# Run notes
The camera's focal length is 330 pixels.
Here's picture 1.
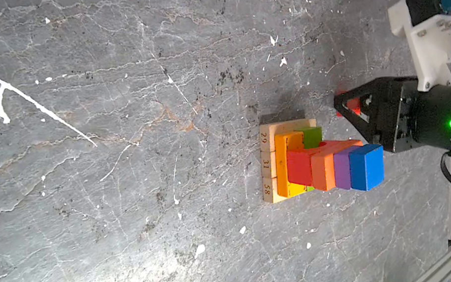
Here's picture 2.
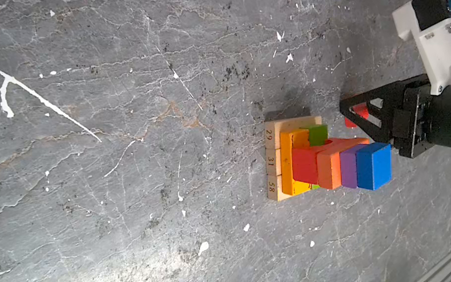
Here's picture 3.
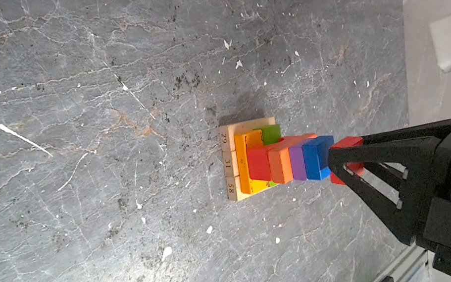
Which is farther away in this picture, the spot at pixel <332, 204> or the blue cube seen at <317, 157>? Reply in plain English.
I think the spot at pixel <332, 204>.

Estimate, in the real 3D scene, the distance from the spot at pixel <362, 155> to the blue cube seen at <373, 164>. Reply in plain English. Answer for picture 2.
roughly 1.1 centimetres

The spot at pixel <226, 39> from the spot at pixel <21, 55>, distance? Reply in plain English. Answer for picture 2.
Straight line: 16.0 centimetres.

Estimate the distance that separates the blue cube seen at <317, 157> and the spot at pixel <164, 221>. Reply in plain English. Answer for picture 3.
~14.5 centimetres

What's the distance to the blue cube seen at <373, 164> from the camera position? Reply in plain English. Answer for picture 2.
Estimated at 26.8 centimetres.

